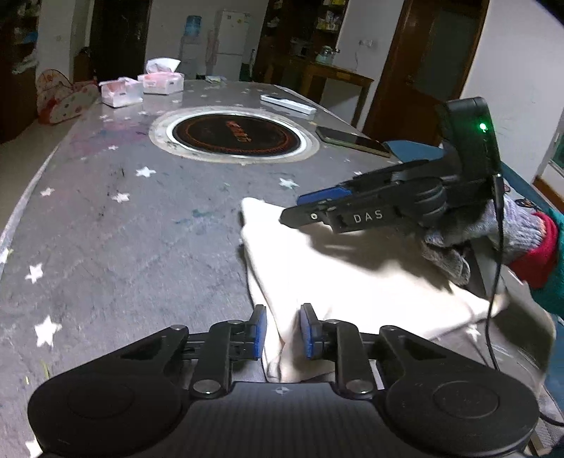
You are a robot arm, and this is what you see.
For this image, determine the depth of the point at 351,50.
I'd estimate 84.8 inches.
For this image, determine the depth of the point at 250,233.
I'd estimate 8.6 inches.
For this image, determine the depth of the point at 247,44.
I'd estimate 137.7 inches.
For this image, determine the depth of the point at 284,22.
I'd estimate 119.6 inches.
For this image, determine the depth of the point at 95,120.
I'd estimate 15.9 inches.
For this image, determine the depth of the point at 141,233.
I'd estimate 8.3 inches.
